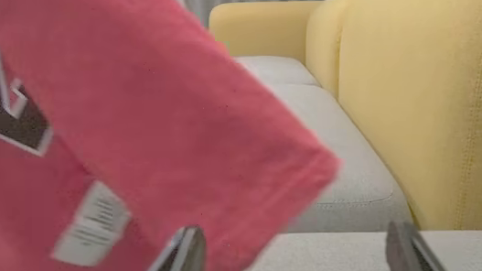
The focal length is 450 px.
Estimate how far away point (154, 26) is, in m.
0.204
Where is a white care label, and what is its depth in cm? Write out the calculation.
Location: (94, 231)
Endpoints: (74, 219), (115, 243)
Size in the image = √((115 - 74)² + (243 - 219)²) = 48 px
True size ≈ 2.5 cm
Depth = focal length × true size / size in the image = 450 × 2.5 / 48 = 23.4 cm
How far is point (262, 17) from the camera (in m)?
2.751
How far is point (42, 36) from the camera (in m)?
0.201
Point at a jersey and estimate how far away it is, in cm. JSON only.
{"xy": [107, 136], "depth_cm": 21.4}
